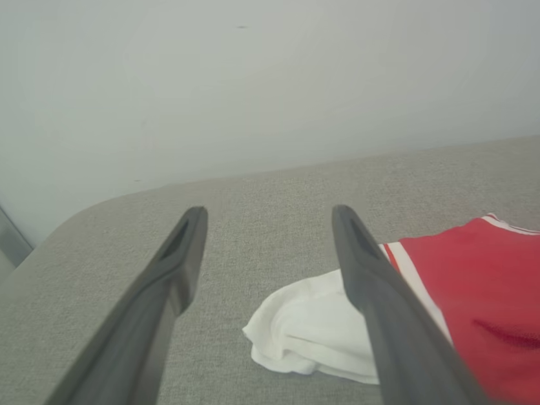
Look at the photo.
Question: Need depth of the surface at (205, 37) from the camera. In m, please.
Answer: 0.468 metres

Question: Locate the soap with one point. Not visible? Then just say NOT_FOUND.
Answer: NOT_FOUND

Question: Where in the image can you see a pale wall? Not visible? Then just say NOT_FOUND.
Answer: (283, 67)

